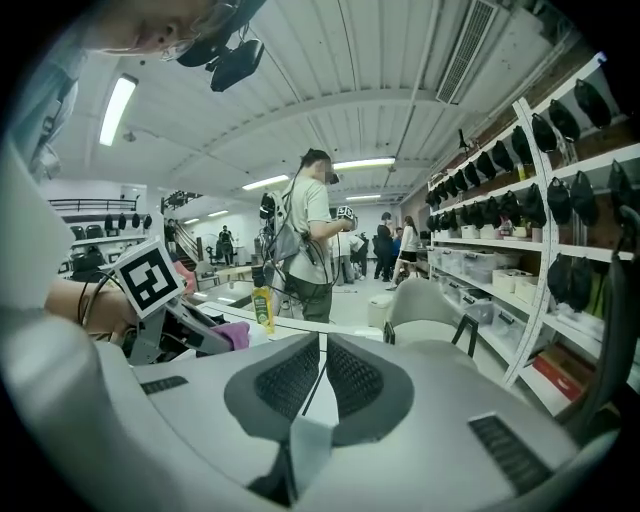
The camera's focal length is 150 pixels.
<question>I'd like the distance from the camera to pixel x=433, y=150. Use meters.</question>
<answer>2.437 m.</answer>
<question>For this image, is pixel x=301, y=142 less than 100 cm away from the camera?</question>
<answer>No.</answer>
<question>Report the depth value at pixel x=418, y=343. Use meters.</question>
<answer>0.752 m.</answer>
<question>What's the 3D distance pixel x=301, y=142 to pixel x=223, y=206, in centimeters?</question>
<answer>348.3 cm.</answer>
